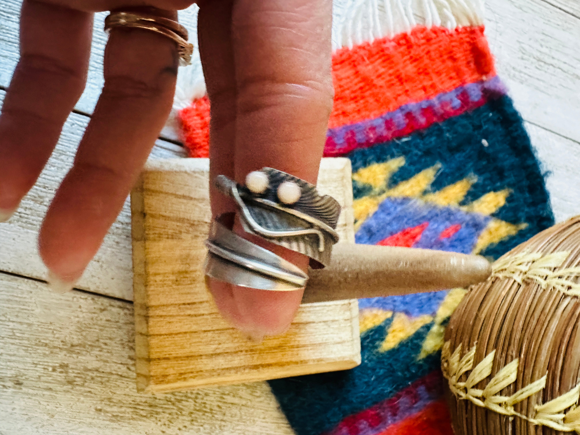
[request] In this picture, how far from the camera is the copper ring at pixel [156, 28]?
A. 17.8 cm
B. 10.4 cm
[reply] A
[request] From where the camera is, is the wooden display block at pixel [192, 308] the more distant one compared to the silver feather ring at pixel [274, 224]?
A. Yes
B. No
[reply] A
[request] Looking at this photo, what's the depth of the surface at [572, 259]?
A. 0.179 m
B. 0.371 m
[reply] A
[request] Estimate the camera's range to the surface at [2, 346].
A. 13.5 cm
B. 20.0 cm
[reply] B
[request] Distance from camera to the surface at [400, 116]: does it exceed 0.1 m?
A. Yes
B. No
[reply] A
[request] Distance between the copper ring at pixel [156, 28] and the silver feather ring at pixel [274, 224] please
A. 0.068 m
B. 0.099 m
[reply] A
